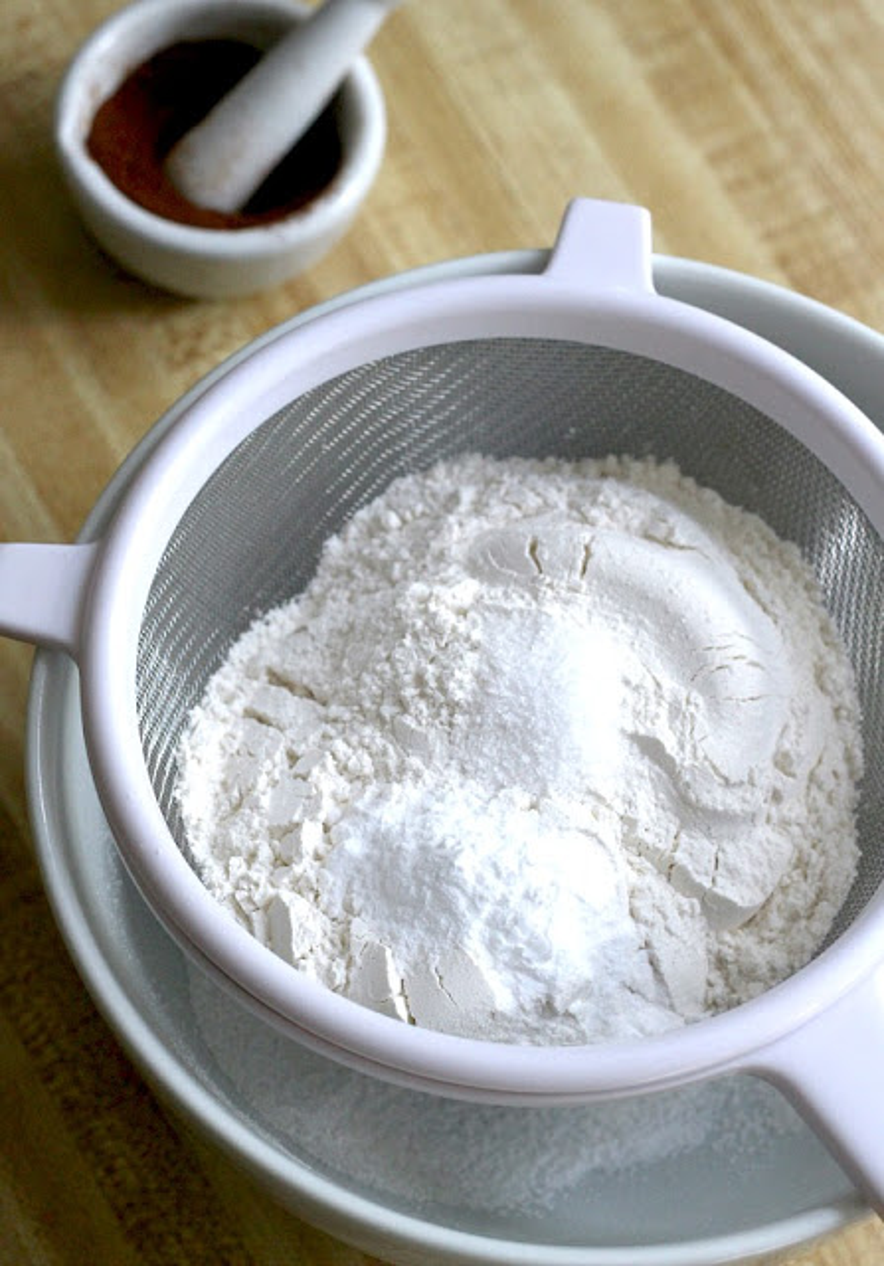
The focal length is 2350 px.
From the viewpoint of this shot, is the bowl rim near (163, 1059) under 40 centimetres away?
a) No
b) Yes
a)
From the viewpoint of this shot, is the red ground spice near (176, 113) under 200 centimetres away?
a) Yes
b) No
a)
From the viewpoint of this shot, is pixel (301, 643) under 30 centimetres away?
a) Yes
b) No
b)
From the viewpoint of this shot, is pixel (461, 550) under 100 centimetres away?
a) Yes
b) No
a)
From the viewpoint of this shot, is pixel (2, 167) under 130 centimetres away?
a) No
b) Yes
b)
